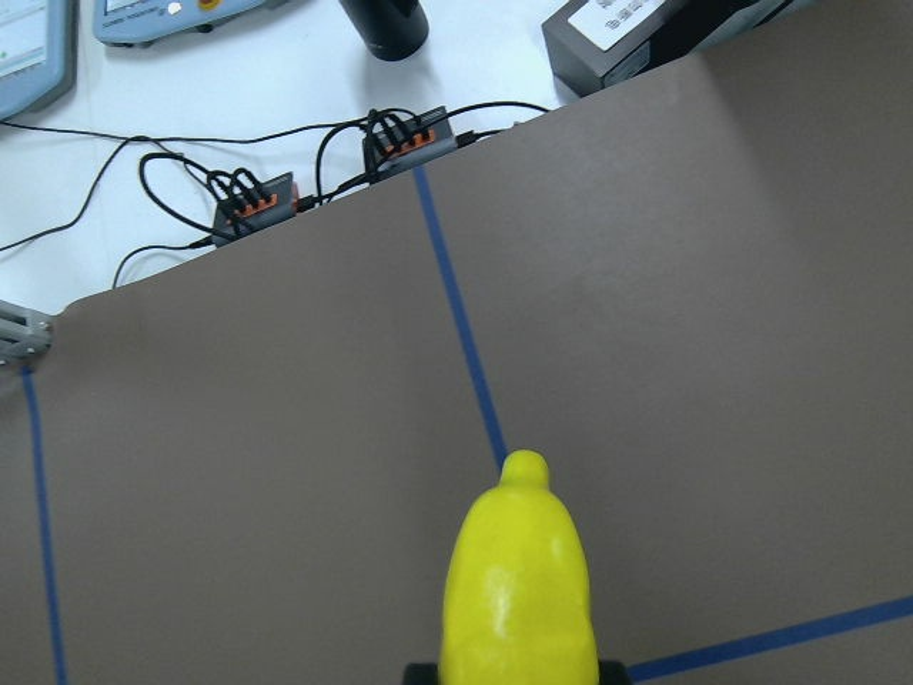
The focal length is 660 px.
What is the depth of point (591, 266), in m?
0.488
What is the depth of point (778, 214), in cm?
45.5
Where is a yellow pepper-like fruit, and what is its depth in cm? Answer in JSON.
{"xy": [518, 628], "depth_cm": 14.9}
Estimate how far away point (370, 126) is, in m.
0.645
